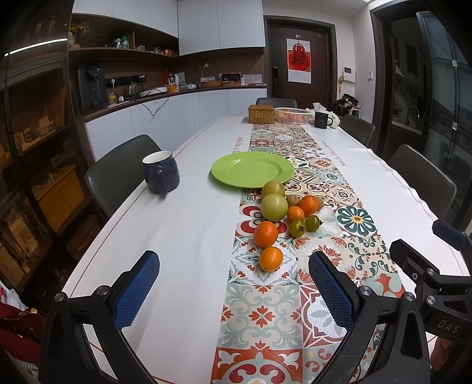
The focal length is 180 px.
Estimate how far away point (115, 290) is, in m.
0.064
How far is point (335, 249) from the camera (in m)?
0.263
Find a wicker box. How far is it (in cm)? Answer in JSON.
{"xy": [259, 113], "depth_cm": 99.9}
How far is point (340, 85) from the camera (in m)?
1.774
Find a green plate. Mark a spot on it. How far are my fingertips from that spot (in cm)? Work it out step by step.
Where the fingertips would meet: at (233, 248), depth ≈ 13.1 cm
Green plate: at (244, 169), depth ≈ 50.1 cm
Forward = object depth − fingertip depth = 50.1 − 13.1 = 37.0 cm
Right of the fingertips ≈ 3.1 cm
Down from the fingertips ≈ -12.1 cm
Total distance = √(forward² + right² + down²) = √(37.0² + 3.1² + (-12.1)²) = 39.1 cm
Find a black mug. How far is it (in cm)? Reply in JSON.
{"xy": [321, 118], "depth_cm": 92.5}
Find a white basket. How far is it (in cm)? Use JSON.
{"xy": [284, 115], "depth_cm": 103.4}
